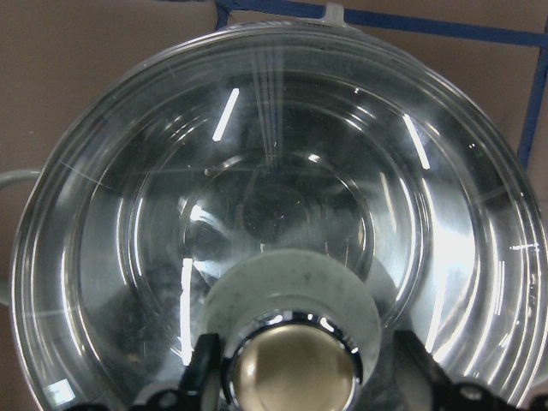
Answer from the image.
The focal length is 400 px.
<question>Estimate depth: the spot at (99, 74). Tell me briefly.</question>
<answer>The range from the camera to the spot at (99, 74) is 289 mm.</answer>
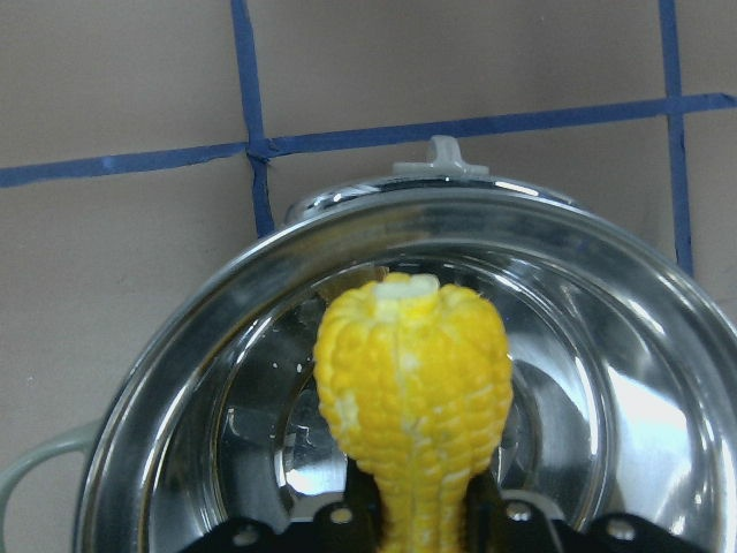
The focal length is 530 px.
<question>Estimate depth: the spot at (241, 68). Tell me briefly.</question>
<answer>The range from the camera to the spot at (241, 68) is 271 mm.</answer>
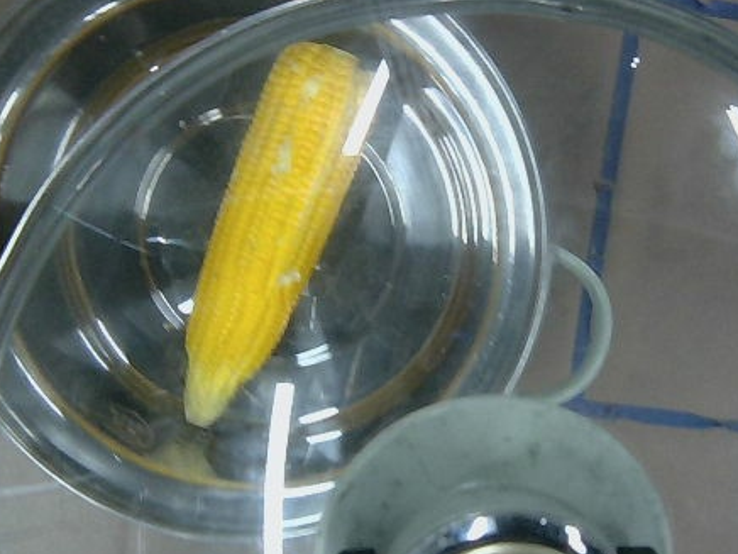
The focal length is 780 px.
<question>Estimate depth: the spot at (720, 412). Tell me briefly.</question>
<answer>The range from the camera to the spot at (720, 412) is 454 mm.</answer>
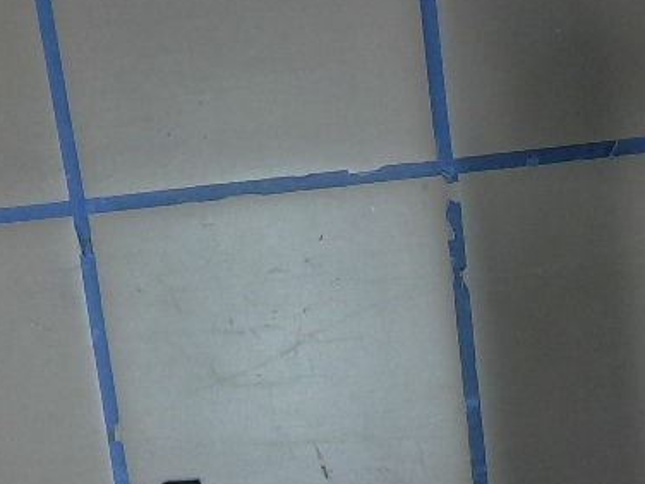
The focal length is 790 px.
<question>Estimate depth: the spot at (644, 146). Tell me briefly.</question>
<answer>The range from the camera to the spot at (644, 146) is 474 mm.</answer>
